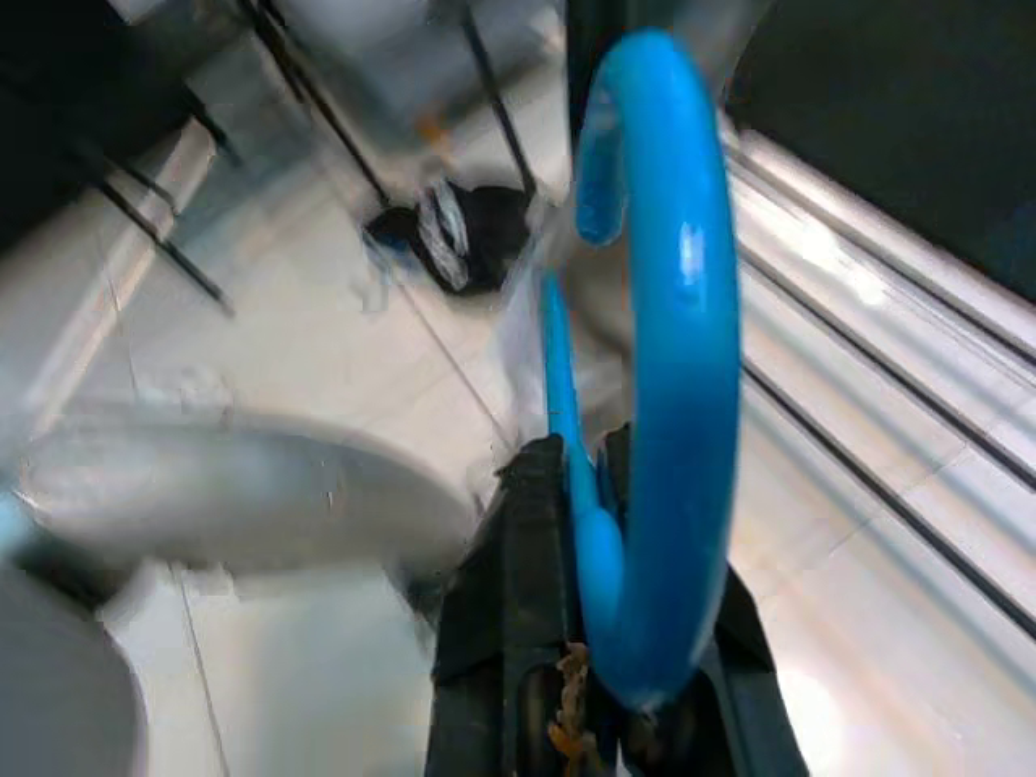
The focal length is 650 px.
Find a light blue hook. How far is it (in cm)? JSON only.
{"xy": [649, 146], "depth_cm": 5.4}
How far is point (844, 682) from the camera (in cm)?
69.1
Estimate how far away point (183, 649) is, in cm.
97.8
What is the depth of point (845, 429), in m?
0.796
